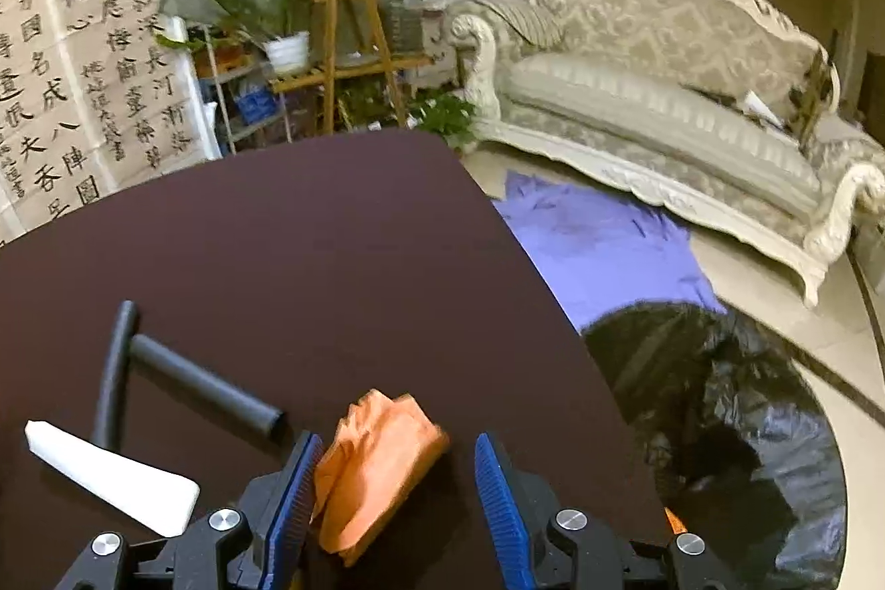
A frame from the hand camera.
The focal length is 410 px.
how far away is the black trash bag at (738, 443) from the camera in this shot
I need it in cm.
Close to 24.1 centimeters.
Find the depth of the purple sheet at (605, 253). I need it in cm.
The depth is 115.5 centimeters.
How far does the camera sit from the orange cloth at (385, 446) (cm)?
That's 11.9 centimeters.
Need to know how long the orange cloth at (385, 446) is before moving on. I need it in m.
Approximately 0.046 meters.
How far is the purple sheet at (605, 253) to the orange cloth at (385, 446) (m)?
Approximately 1.255 meters.
